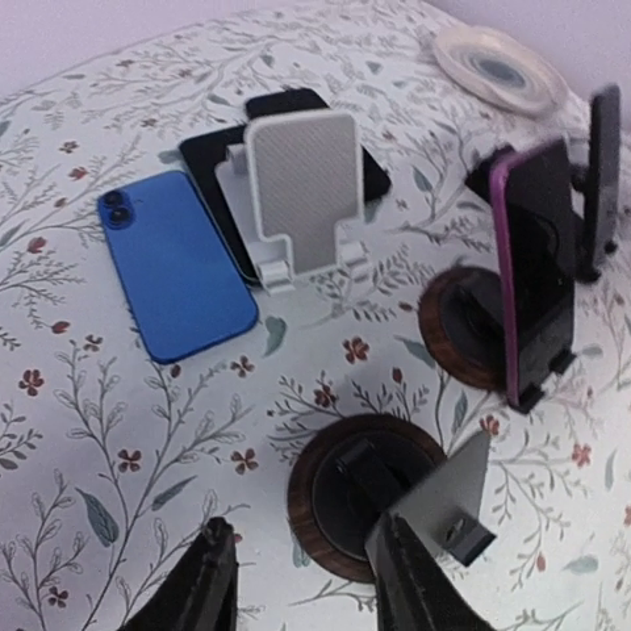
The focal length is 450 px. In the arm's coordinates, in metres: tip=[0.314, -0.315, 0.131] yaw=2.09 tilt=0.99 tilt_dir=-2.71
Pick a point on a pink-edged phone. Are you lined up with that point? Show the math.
Pink-edged phone: pixel (535, 270)
Spot straight below the gripper: (272, 544)
Offset right in the image ≈ 0.125 m
Offset up in the image ≈ 0.122 m
Image right, in the arm's axes = (cos(yaw), sin(yaw)) = (cos(2.09), sin(2.09)) = (-0.496, 0.868)
Image up, in the arm's axes = (-sin(yaw), cos(yaw)) = (-0.868, -0.496)
Move = offset right · image right + offset up · image up = 0.125 · (-0.496, 0.868) + 0.122 · (-0.868, -0.496) = (-0.168, 0.048) m
Target = tip + move = (0.314, -0.315) + (-0.168, 0.048) = (0.146, -0.267) m
Distance to move = √((-0.168)² + 0.048²) = 0.175 m
Lined up (within 0.02 m)? 0.175 ≥ 0.02, so no
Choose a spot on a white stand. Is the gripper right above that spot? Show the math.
White stand: pixel (303, 191)
Spot straight below the gripper: (272, 544)
Offset right in the image ≈ 0.006 m
Offset up in the image ≈ 0.174 m
Image right, in the arm's axes = (cos(yaw), sin(yaw)) = (cos(2.09), sin(2.09)) = (-0.496, 0.868)
Image up, in the arm's axes = (-sin(yaw), cos(yaw)) = (-0.868, -0.496)
Move = offset right · image right + offset up · image up = 0.006 · (-0.496, 0.868) + 0.174 · (-0.868, -0.496) = (-0.154, -0.081) m
Target = tip + move = (0.314, -0.315) + (-0.154, -0.081) = (0.160, -0.396) m
Distance to move = √((-0.154)² + (-0.081)²) = 0.174 m
Lined up (within 0.02 m)? 0.174 ≥ 0.02, so no
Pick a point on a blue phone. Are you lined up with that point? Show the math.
Blue phone: pixel (178, 263)
Spot straight below the gripper: (272, 544)
Offset right in the image ≈ -0.067 m
Offset up in the image ≈ 0.164 m
Image right, in the arm's axes = (cos(yaw), sin(yaw)) = (cos(2.09), sin(2.09)) = (-0.496, 0.868)
Image up, in the arm's axes = (-sin(yaw), cos(yaw)) = (-0.868, -0.496)
Move = offset right · image right + offset up · image up = -0.067 · (-0.496, 0.868) + 0.164 · (-0.868, -0.496) = (-0.109, -0.140) m
Target = tip + move = (0.314, -0.315) + (-0.109, -0.140) = (0.205, -0.455) m
Distance to move = √((-0.109)² + (-0.140)²) = 0.177 m
Lined up (within 0.02 m)? 0.177 ≥ 0.02, so no
